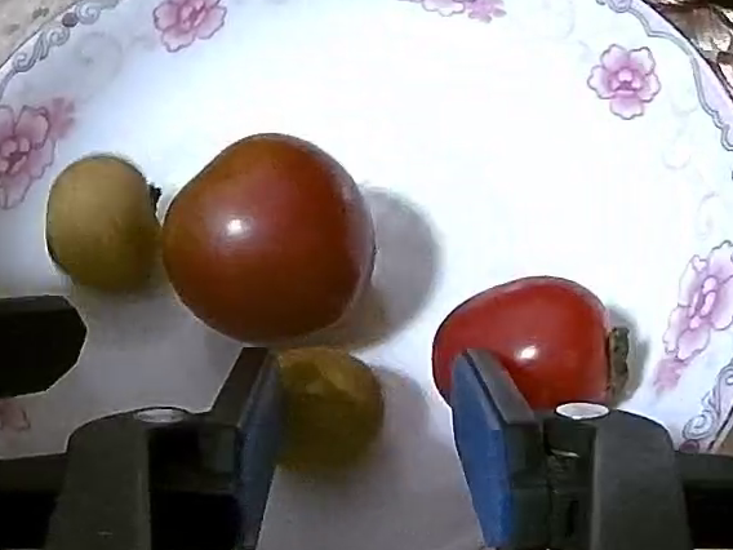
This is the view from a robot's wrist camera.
If columns are counted from the image's right edge, is the large dark red tomato at <272, 236>'s column number minus the small bright red tomato at <537, 324>'s negative or positive?
Options: negative | positive
positive
To place a cup beside the large dark red tomato at <272, 236> on the side away from the small bright red tomato at <537, 324>, should it go right or left of the large dark red tomato at <272, 236> in the image?
Options: right | left
left
